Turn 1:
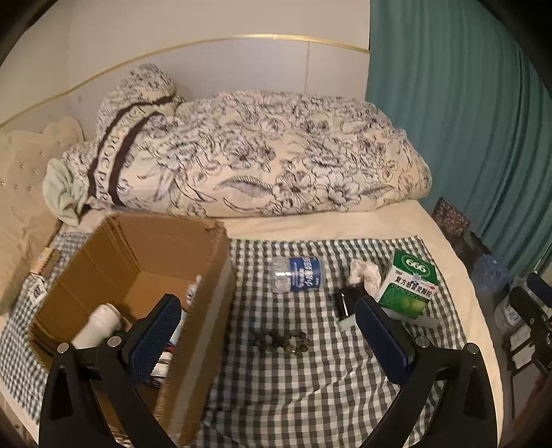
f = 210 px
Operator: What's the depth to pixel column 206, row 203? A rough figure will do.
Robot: 19 inches
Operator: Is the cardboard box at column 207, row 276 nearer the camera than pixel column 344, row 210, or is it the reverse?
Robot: The cardboard box at column 207, row 276
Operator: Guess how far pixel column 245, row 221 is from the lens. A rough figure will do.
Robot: 20 inches
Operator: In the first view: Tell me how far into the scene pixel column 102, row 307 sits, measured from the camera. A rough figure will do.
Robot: 10 inches
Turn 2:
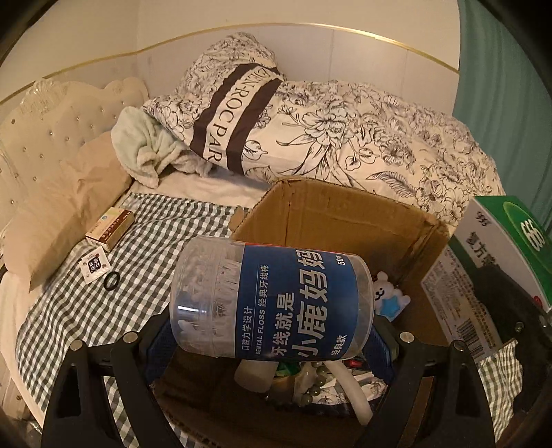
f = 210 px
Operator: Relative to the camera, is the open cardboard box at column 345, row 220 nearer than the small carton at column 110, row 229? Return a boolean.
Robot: True
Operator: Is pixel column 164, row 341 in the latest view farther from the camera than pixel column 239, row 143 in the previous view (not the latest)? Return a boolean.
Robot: False
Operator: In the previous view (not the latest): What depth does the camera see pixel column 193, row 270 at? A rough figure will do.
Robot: 14 inches
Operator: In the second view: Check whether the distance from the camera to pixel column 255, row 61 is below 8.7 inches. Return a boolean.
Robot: False
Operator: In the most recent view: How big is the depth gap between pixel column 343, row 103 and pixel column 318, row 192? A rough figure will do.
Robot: 7 inches
